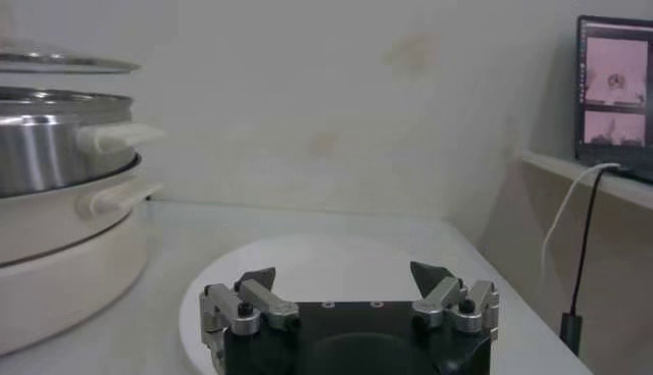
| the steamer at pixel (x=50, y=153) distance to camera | 28.3 cm |
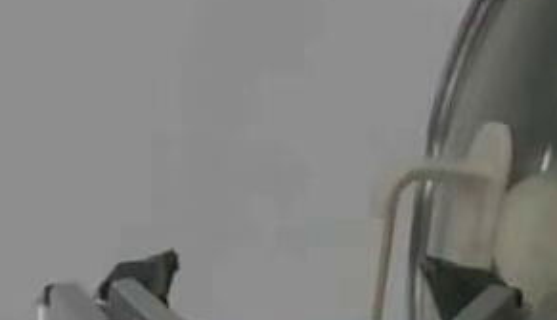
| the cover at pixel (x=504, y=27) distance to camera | 31.3 cm |
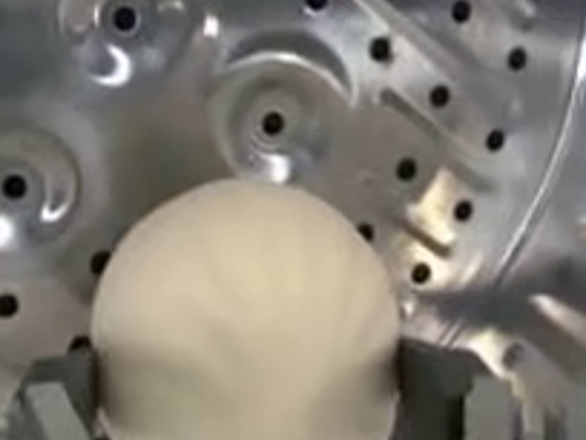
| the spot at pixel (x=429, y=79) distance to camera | 27.4 cm |
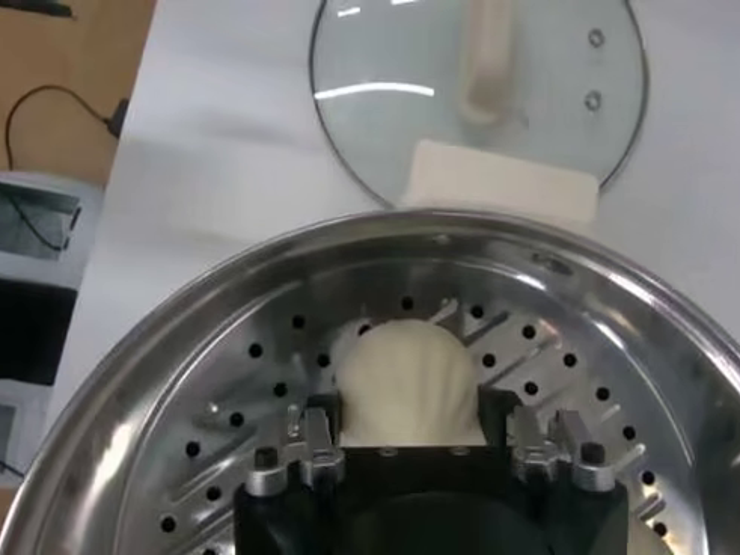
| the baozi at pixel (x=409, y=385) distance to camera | 21.6 cm |
